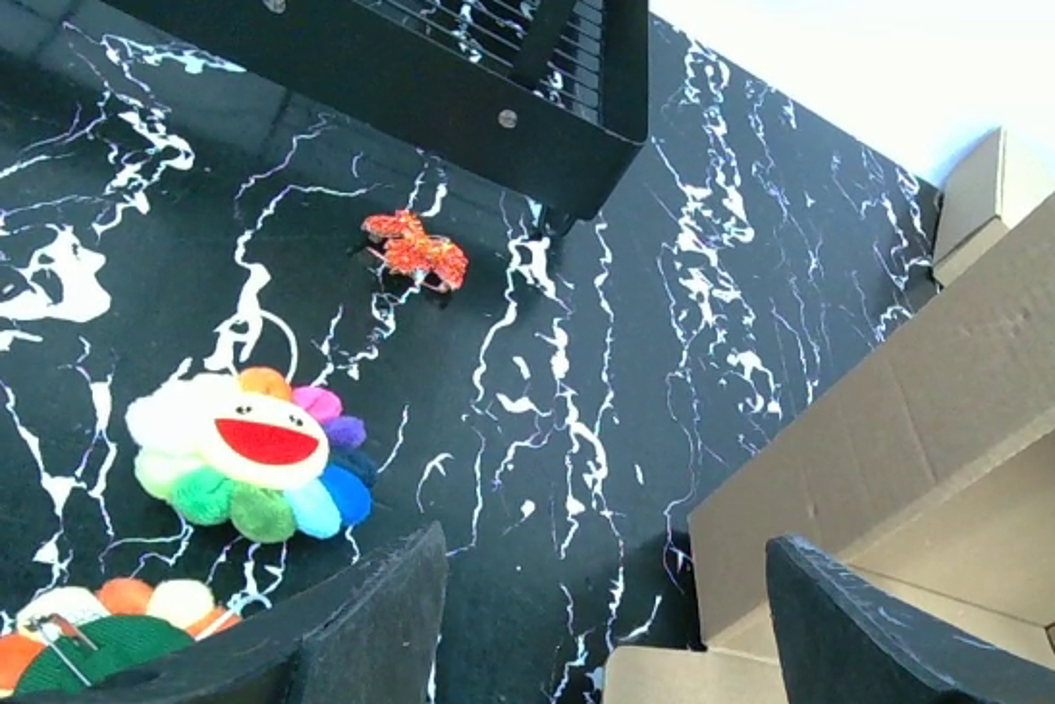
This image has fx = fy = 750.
**Question:** If this photo were rotated 360 degrees, which side would the colourful toy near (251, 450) be on, right or left?
**Answer:** left

**Question:** Which image direction, left or right, takes a centred tool away from the colourful toy?
**Answer:** right

